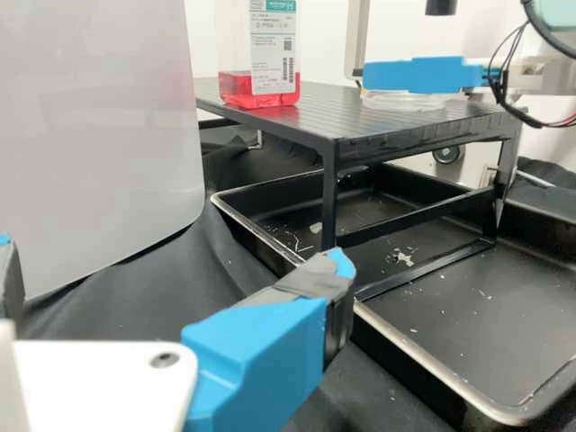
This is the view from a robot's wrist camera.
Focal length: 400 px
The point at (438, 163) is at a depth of 62.3 centimetres.
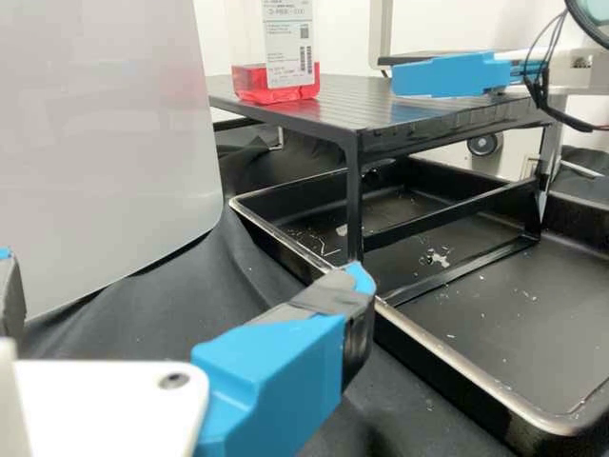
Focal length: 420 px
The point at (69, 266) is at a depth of 37.1 centimetres.
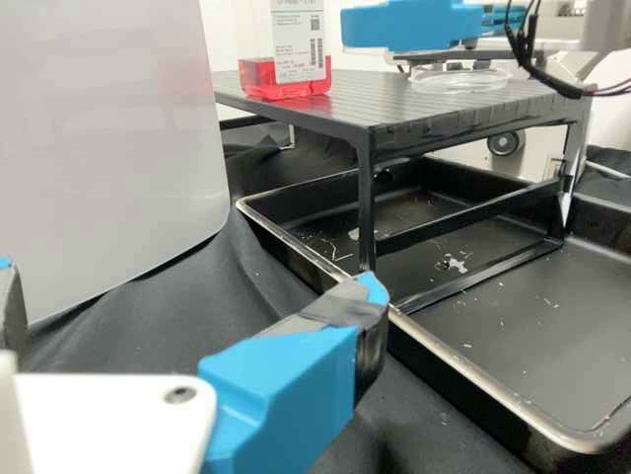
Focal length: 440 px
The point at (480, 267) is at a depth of 40.7 centimetres.
